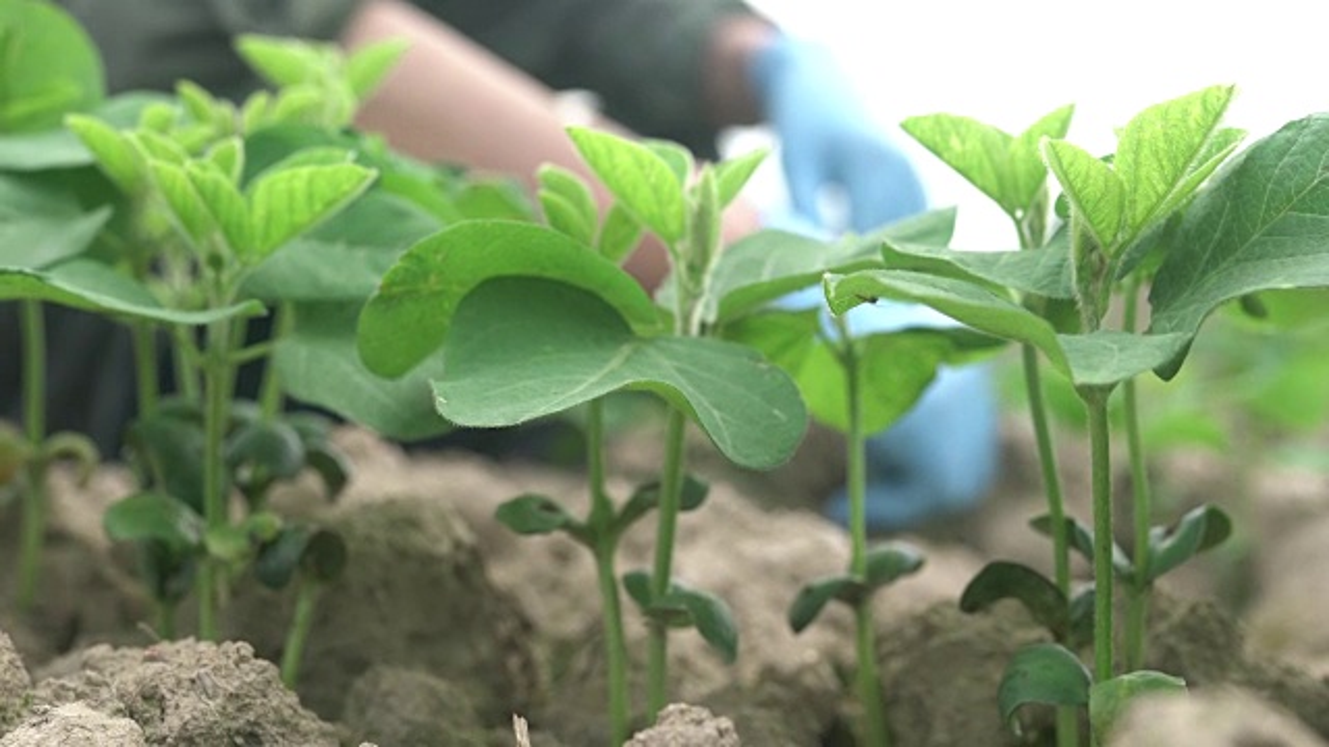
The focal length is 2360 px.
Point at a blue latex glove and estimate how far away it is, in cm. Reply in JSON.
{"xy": [831, 137], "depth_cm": 101.5}
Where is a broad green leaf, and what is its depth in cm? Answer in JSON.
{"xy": [605, 357], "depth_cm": 41.2}
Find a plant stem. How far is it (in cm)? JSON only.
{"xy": [1138, 501], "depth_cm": 43.6}
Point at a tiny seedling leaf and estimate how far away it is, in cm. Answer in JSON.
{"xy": [638, 179], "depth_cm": 43.0}
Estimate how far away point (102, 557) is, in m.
0.571
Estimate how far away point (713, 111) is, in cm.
115.1
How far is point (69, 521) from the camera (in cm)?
58.7
